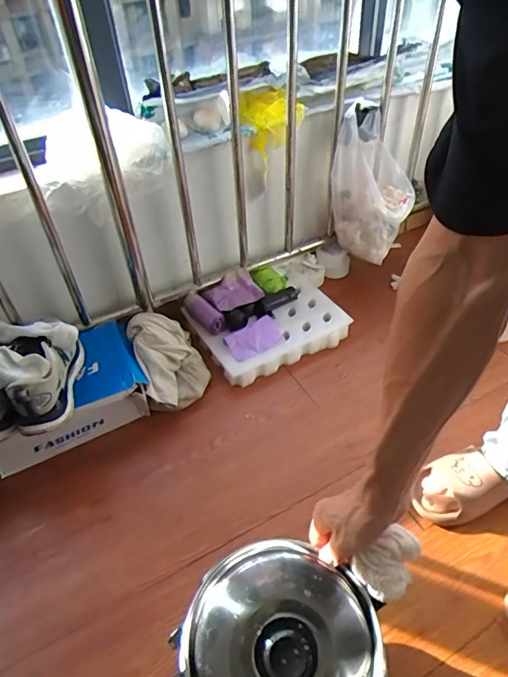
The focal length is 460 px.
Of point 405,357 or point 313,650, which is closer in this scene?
point 405,357

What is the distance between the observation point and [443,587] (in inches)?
28.45

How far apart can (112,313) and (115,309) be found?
0.03m

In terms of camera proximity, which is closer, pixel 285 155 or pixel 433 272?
pixel 433 272

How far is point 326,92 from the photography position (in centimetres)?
107.9

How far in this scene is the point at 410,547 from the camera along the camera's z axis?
52.9 centimetres

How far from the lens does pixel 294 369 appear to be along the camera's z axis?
41.83 inches

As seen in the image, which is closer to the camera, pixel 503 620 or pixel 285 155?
pixel 503 620

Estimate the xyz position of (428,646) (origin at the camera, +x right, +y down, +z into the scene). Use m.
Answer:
(0.250, 0.440, 0.664)

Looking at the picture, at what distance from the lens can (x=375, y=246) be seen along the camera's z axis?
3.819 feet

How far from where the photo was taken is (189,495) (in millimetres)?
843

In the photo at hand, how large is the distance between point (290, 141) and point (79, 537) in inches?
34.81

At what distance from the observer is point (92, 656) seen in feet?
2.18

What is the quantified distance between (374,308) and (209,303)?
0.42 metres

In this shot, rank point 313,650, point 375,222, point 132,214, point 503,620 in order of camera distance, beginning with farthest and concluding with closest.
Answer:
point 375,222 → point 132,214 → point 503,620 → point 313,650

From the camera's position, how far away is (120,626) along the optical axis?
0.69 m

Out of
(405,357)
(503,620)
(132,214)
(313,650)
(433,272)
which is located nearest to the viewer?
(433,272)

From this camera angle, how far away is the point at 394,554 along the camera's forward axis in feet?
1.68

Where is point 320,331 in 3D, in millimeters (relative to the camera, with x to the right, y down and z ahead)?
(158, -17, 1099)

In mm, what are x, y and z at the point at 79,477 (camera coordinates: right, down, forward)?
(-329, 260, 873)

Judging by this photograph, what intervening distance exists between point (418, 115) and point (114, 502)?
1.13m

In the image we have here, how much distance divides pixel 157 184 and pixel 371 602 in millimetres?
807

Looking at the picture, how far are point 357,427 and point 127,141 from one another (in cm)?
72.0
